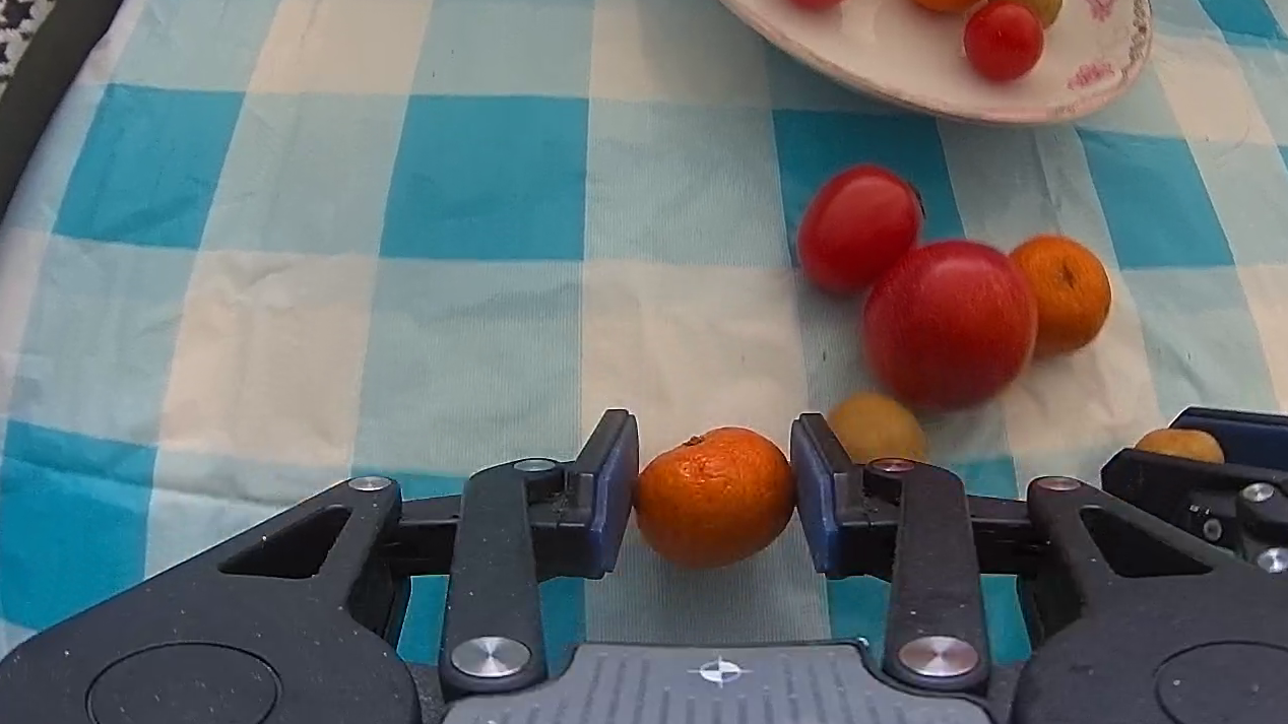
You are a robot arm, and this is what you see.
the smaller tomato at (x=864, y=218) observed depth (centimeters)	18.8
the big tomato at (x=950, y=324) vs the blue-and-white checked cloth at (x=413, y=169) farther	blue-and-white checked cloth
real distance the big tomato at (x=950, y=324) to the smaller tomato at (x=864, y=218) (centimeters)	3.7
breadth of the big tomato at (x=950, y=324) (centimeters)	4.2
